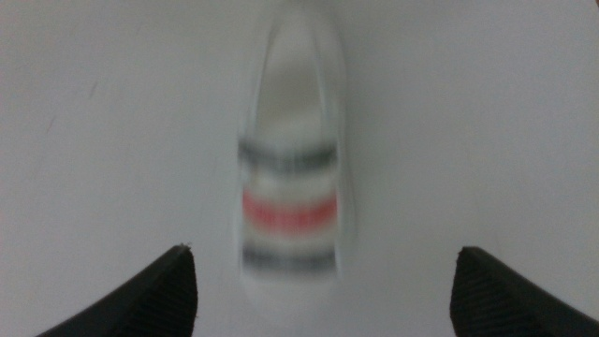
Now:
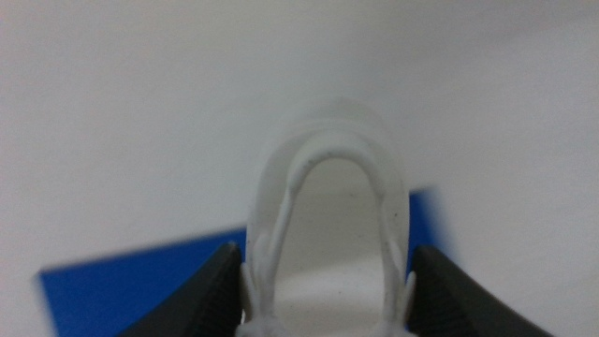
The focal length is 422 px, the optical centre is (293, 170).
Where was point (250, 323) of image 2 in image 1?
moved
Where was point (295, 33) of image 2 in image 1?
out of view
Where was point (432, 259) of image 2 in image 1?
on the gripper
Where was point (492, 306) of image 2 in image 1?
on the gripper
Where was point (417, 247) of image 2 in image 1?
on the gripper
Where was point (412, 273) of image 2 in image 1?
on the gripper
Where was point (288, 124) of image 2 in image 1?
out of view
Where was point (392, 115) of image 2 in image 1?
out of view
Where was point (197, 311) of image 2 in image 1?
on the gripper
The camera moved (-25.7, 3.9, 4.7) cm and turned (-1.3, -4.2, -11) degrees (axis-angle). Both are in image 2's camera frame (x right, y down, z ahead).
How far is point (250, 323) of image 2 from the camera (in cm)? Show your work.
Same point in image 1: it moved, so can't triangulate
Depth by eye ≈ 12.2 cm
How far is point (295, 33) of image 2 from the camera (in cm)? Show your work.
Same point in image 1: out of view, so can't triangulate
Depth by eye ≈ 19.2 cm
